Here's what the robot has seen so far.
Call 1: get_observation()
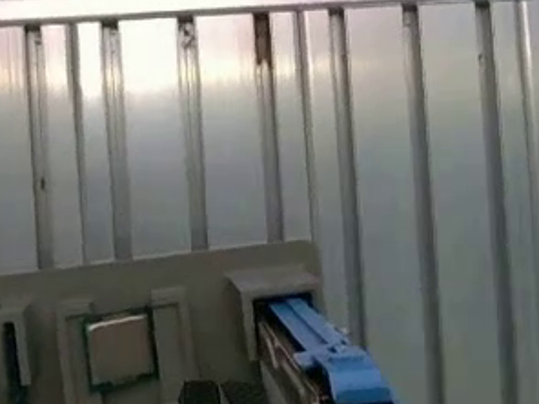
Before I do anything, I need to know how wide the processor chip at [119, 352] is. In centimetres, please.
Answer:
3.2 centimetres.
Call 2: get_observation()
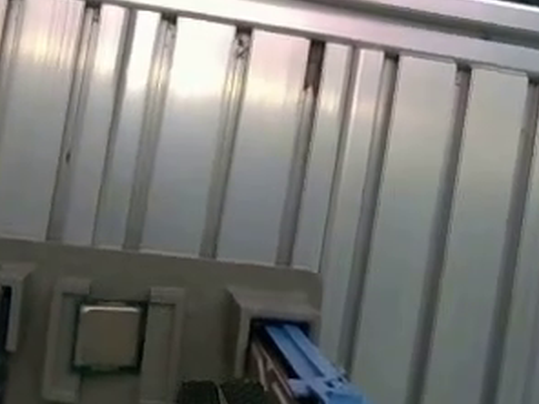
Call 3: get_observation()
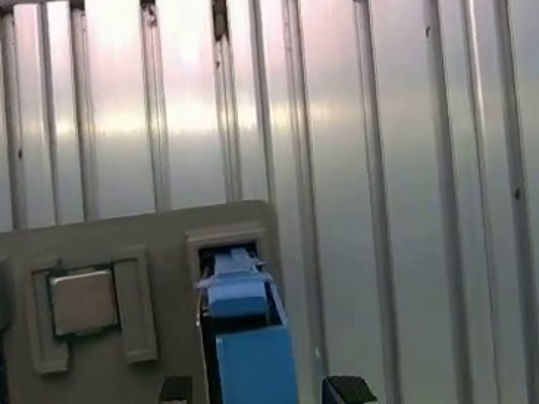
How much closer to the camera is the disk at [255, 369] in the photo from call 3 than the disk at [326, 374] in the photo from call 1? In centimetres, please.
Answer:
5.9 centimetres.
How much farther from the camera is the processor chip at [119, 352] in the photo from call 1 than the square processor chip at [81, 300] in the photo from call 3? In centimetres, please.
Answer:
5.1 centimetres.
